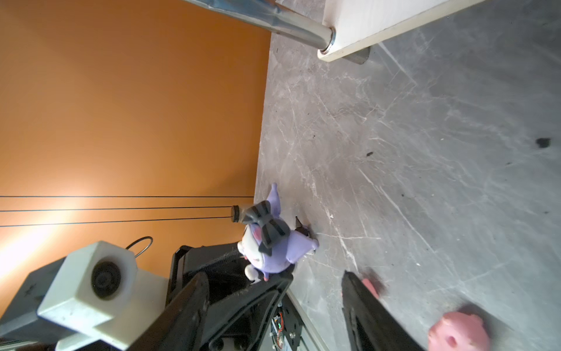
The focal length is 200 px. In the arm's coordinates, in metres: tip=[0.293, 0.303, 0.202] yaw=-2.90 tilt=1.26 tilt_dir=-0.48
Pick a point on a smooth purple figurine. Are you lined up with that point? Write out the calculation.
Smooth purple figurine: pixel (299, 244)
Spot straight below the gripper: (471, 251)
Offset right in the picture ≈ -0.006 m
Offset up in the picture ≈ 0.015 m
Picture right, in the arm's axes = (cos(yaw), sin(yaw)) = (cos(-2.90), sin(-2.90)) = (-0.971, -0.239)
Picture up, in the arm's axes = (-sin(yaw), cos(yaw)) = (0.239, -0.971)
Move = offset right * picture right + offset up * picture up = -0.006 * (-0.971, -0.239) + 0.015 * (0.239, -0.971) = (0.009, -0.013) m
Target = tip + move = (0.293, 0.303) + (0.009, -0.013) = (0.302, 0.290) m
Distance to move = sqrt(0.009^2 + (-0.013)^2) = 0.016 m
Lined up (within 0.02 m)? 0.016 < 0.02, so yes
